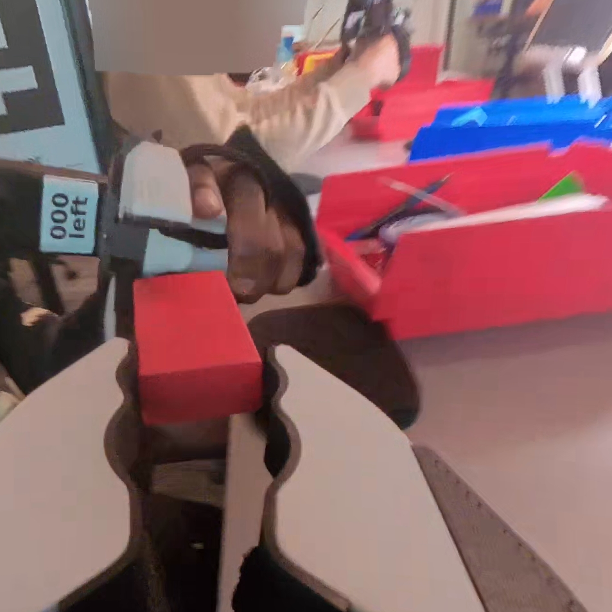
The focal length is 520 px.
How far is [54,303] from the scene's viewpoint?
2.038 ft

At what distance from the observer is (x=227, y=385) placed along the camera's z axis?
12.0cm

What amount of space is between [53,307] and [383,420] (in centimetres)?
61.8

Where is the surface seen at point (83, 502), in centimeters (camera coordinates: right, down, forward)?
(-3.5, 3.1, 7.2)

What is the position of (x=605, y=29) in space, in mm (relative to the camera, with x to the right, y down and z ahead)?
(497, -465, 1120)

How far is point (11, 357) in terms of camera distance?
0.36 meters

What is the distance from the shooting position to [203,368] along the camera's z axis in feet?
0.38

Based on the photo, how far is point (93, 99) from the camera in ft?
1.80

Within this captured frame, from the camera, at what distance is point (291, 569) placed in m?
0.07

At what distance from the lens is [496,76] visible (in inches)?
192.46

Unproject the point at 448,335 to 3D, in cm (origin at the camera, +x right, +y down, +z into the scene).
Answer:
(11.7, 3.2, 48.9)

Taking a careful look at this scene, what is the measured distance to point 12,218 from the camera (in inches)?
9.77

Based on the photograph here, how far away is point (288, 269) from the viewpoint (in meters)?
0.26
